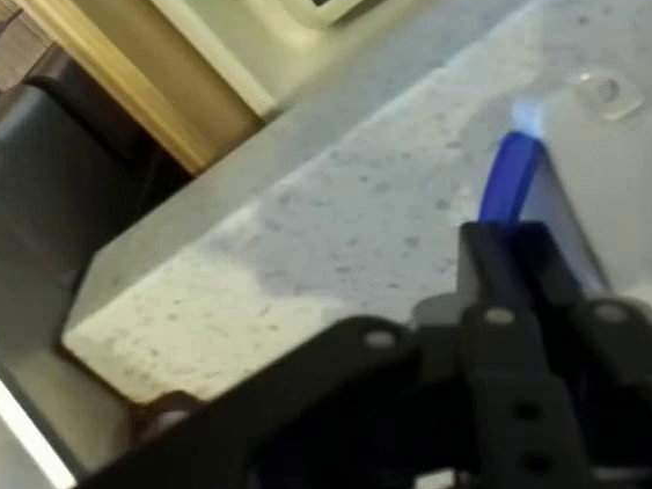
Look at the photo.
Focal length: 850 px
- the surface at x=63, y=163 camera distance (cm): 27.1
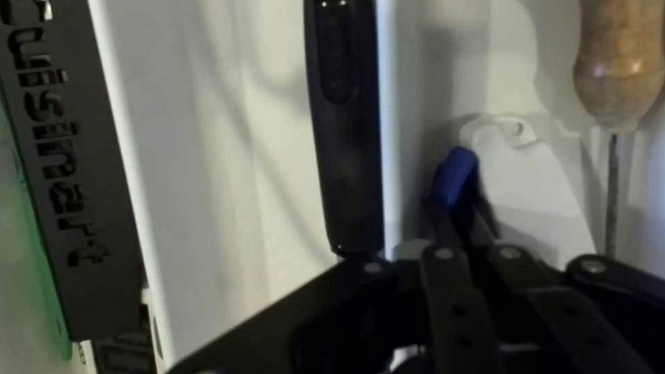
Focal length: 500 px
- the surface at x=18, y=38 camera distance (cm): 20.2
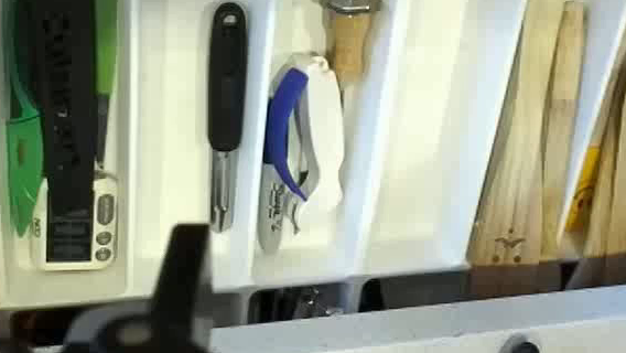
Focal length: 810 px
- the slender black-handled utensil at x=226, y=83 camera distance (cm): 58.8
